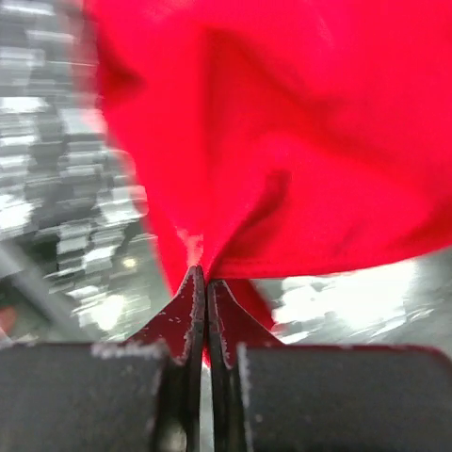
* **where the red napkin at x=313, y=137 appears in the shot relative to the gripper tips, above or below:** Above.
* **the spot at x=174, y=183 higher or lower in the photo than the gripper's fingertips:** Higher.
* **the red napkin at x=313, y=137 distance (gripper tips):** 3.7 inches.
